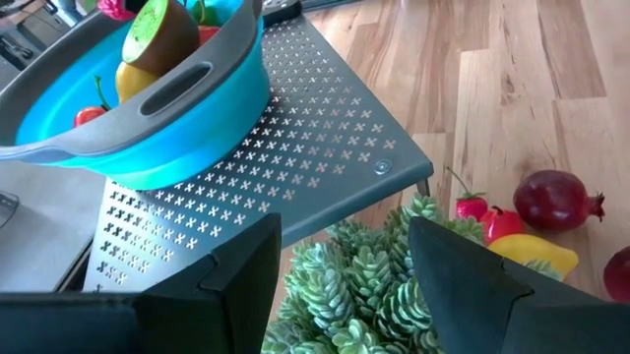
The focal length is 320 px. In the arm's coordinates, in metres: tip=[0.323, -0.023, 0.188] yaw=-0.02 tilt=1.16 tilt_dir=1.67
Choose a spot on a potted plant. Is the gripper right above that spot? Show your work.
Potted plant: at (374, 294)
Going straight down, the gripper lands at: (369, 295)
Gap right in the picture ≈ 0.002 m
Gap up in the picture ≈ 0.001 m
Picture right, in the arm's axes = (cos(yaw), sin(yaw)) = (cos(-0.02), sin(-0.02)) = (1.000, -0.020)
Picture up, in the arm's axes = (-sin(yaw), cos(yaw)) = (0.020, 1.000)
Move = gap right × picture right + gap up × picture up = 0.002 × (1.000, -0.020) + 0.001 × (0.020, 1.000) = (0.002, 0.001) m
Target = tip + move = (0.323, -0.023) + (0.002, 0.001) = (0.325, -0.022) m
Length of the move = √(0.002² + 0.001²) = 0.002 m
Lined up (within 0.02 m)? 0.002 < 0.02, so yes
